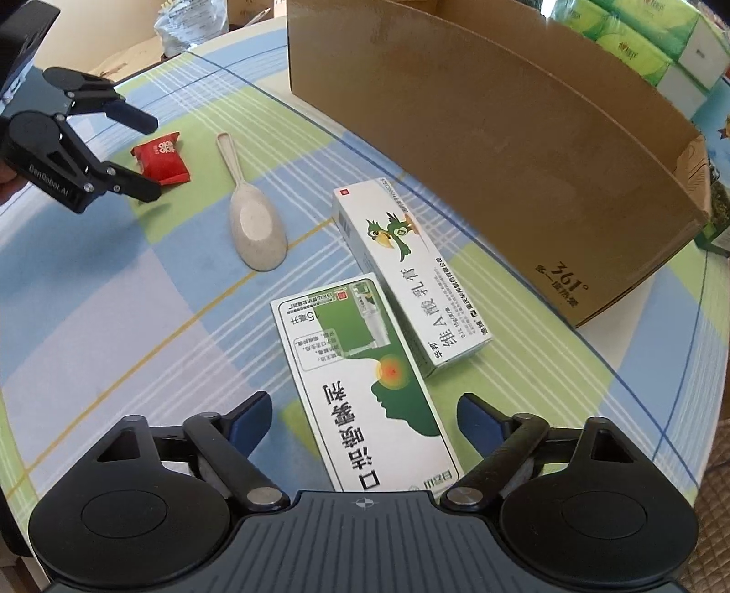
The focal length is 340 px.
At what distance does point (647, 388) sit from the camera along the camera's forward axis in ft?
0.634

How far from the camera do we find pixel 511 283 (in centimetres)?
21.7

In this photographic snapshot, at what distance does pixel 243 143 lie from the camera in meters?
0.252

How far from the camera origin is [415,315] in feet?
0.564

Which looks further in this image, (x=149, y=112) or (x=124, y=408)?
(x=149, y=112)

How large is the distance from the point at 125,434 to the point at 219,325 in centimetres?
11.9

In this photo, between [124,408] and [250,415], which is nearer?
[250,415]

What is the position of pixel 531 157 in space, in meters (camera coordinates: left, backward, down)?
(-0.090, -0.153, -0.085)

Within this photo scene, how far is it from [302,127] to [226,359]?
0.696 feet

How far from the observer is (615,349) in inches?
8.03

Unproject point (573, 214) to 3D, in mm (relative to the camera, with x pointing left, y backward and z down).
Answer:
(-113, -155, -55)

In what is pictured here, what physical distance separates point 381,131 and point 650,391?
0.967ft

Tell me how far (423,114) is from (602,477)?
0.711 ft

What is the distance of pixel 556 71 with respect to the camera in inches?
9.55

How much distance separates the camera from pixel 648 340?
0.210m

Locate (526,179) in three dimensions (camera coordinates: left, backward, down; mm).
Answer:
(-91, -166, -77)

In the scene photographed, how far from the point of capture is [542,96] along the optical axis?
0.123 metres

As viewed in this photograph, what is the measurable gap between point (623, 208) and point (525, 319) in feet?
0.330

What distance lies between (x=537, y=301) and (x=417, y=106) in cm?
15.4

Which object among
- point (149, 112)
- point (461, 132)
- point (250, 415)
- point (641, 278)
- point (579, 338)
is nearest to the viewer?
point (250, 415)

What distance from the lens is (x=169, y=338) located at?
0.177 metres

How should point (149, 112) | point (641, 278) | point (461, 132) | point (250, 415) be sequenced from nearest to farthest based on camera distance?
point (250, 415)
point (641, 278)
point (461, 132)
point (149, 112)

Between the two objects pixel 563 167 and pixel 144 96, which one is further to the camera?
pixel 144 96
